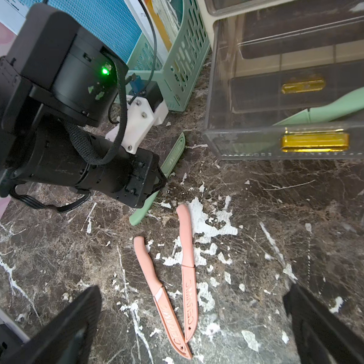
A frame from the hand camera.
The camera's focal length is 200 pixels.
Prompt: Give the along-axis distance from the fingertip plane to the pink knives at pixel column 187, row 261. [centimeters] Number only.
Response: 15.3

